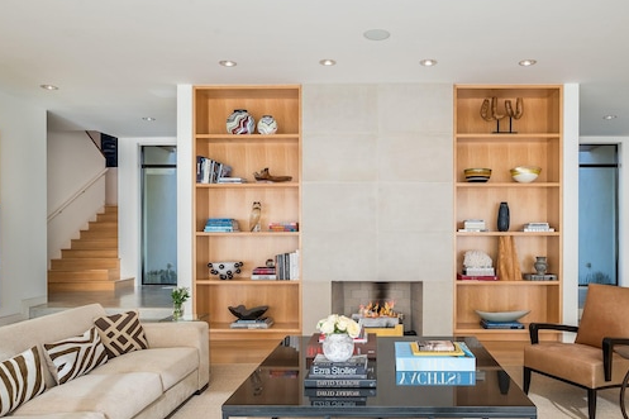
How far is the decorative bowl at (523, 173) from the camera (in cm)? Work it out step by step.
Endpoints: (510, 171), (540, 171)
Real size ≈ 32.6 cm
Size in the image = 540 - 510 = 30 px
Focal length ≈ 490 px
Distance = focal length * real size / size in the image = 490 * 32.6 / 30 = 532.5 cm
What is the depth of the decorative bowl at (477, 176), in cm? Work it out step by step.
Endpoints: (463, 174), (491, 174)
Real size ≈ 29.5 cm
Size in the image = 491 - 463 = 28 px
Distance = focal length * real size / size in the image = 490 * 29.5 / 28 = 516.2 cm
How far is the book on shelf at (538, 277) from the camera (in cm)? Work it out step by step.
Endpoints: (522, 277), (558, 277)
Real size ≈ 37.4 cm
Size in the image = 558 - 522 = 36 px
Distance = focal length * real size / size in the image = 490 * 37.4 / 36 = 509.1 cm
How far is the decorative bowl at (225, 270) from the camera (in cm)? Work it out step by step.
Endpoints: (206, 266), (243, 264)
Real size ≈ 39.4 cm
Size in the image = sqrt((243 - 206)^2 + (266 - 264)^2) = 37 px
Distance = focal length * real size / size in the image = 490 * 39.4 / 37 = 521.8 cm
